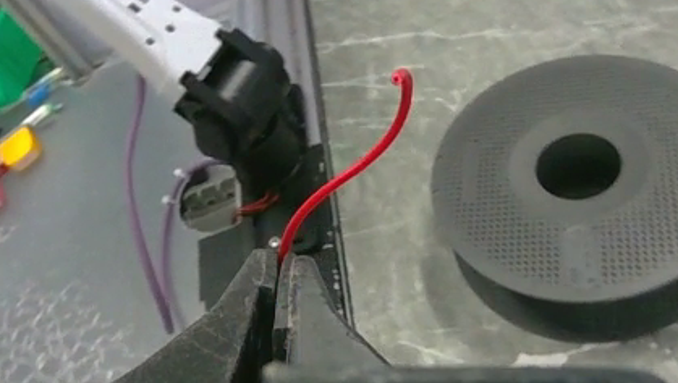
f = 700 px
Q1. Tell me the distance from the viewpoint to pixel (112,102). Use inches.
A1. 31.9

Q2. Tell me the distance from the viewpoint to pixel (216,170). Use inches.
A2. 26.9

Q3. Tell me the distance from the viewpoint to pixel (65,176). Use inches.
A3. 30.0

